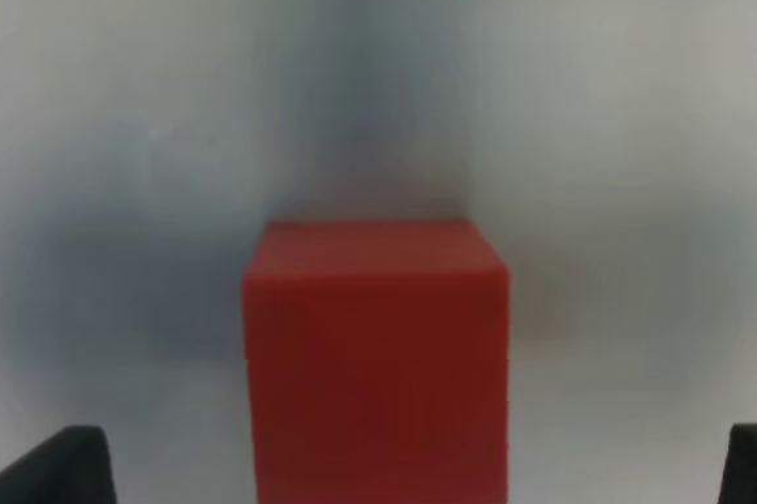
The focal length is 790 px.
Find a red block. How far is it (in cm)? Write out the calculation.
Position in the image: (375, 365)
Edge pixels: (247, 370), (507, 367)
Apparent size = √((507 - 247)² + (370 - 367)²) = 260 px
True size ≈ 4.2 cm
Distance from the camera = focal length · true size / apparent size = 790 · 4.2 / 260 = 12.8 cm
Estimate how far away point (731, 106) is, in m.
0.165
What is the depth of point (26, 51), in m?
0.156
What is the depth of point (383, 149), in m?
0.163
